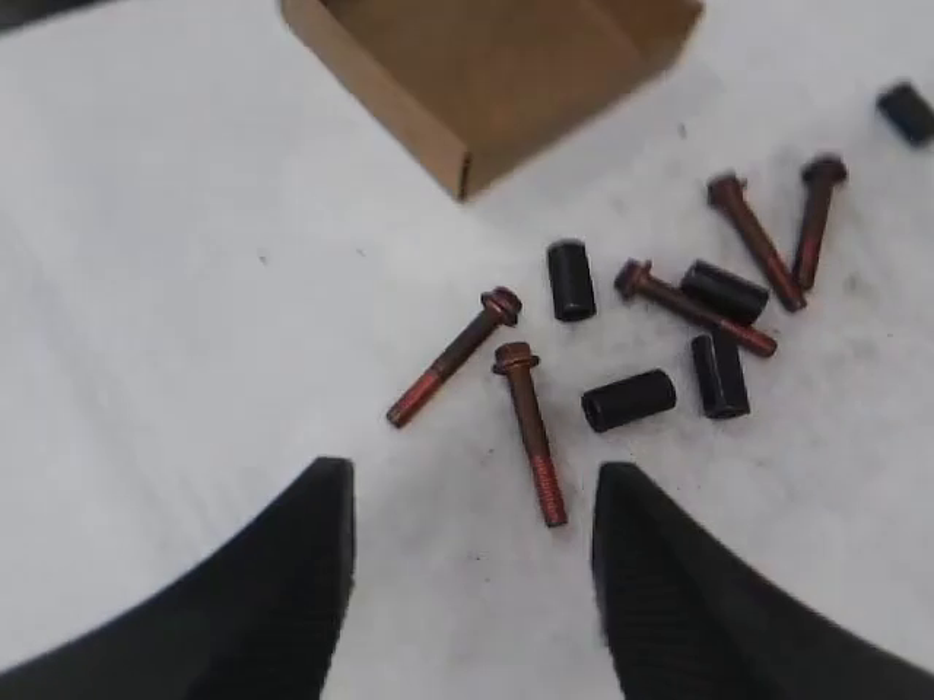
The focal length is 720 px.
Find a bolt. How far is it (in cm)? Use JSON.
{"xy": [529, 429], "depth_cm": 28.8}
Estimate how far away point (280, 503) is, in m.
0.097
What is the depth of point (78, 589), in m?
0.264
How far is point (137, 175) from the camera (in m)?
0.340
